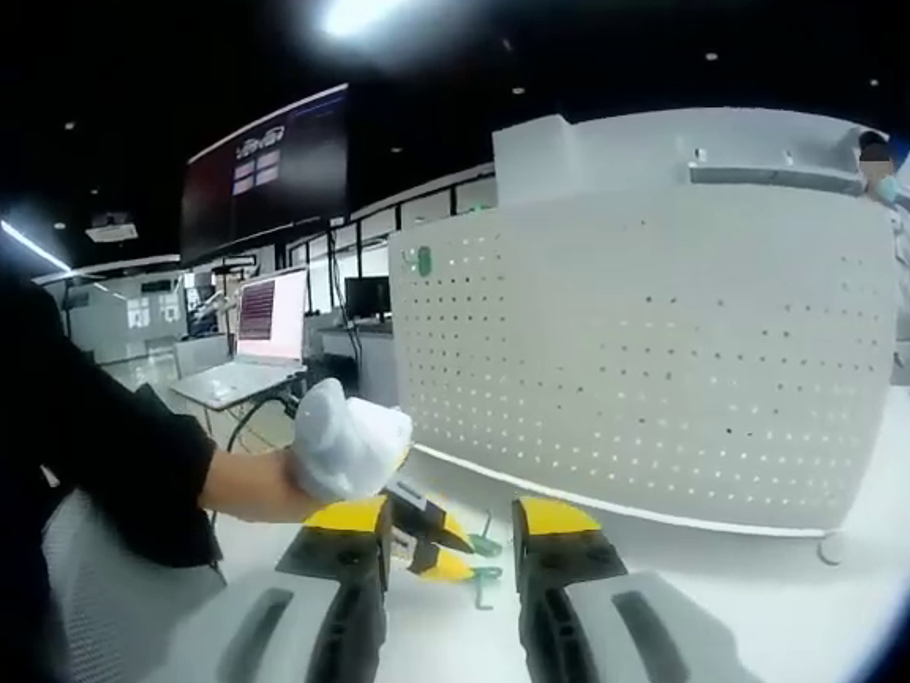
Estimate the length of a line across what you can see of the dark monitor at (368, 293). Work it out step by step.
Real size: about 36.9 cm
Endpoints: (368, 277), (368, 316)
Size in pixels = 316 - 277 = 39 px
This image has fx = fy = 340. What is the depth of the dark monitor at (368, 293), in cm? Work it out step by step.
Depth = focal length * real size / size in pixels = 340 * 36.9 / 39 = 321.7 cm
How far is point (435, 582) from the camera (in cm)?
26.3
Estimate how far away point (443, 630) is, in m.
0.20
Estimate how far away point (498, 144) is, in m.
2.79
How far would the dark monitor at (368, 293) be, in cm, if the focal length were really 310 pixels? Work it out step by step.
Depth = focal length * real size / size in pixels = 310 * 36.9 / 39 = 293.3 cm
